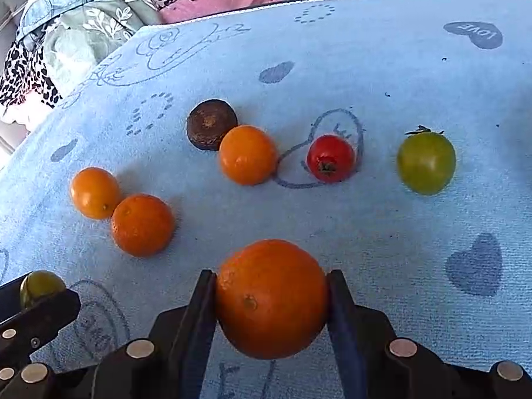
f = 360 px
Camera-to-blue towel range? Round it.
15 cm
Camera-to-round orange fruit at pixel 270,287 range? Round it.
10 cm
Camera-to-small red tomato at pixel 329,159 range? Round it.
21 cm
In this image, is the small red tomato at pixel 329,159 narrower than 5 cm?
yep
